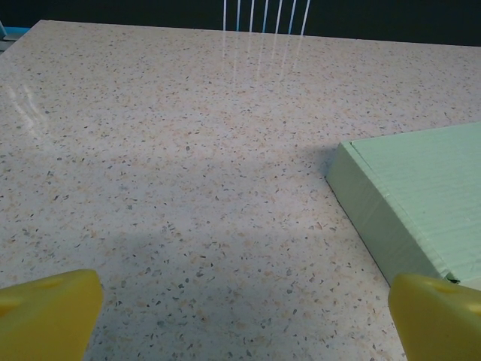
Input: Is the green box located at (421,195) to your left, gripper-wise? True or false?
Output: false
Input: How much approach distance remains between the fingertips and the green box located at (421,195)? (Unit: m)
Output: about 0.081 m
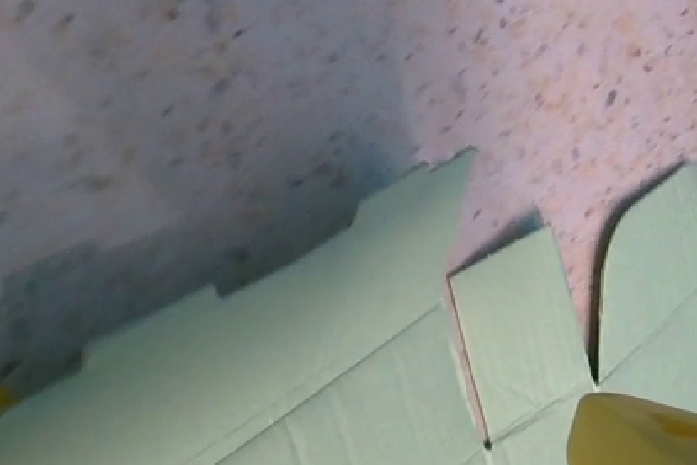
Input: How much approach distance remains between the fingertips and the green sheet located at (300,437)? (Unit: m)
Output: about 0.022 m
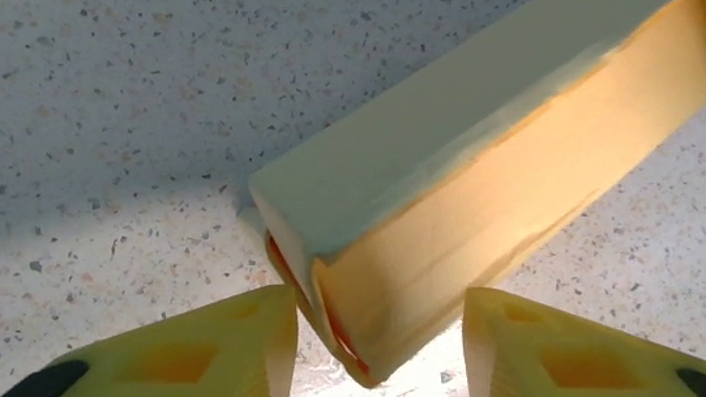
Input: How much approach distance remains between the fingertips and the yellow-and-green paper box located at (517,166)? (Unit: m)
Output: about 0.030 m
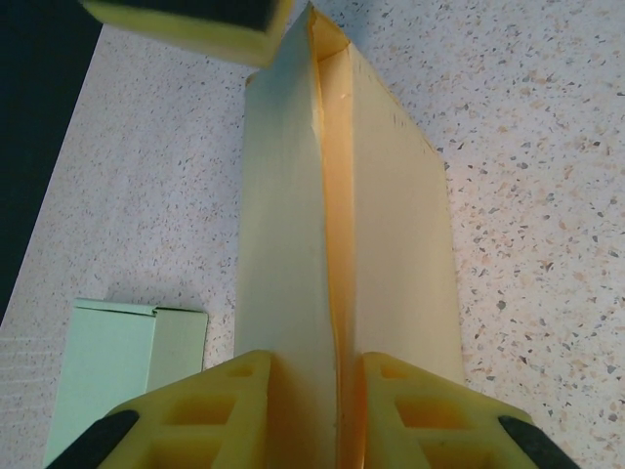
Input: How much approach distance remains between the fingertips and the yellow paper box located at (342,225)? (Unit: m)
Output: about 0.014 m
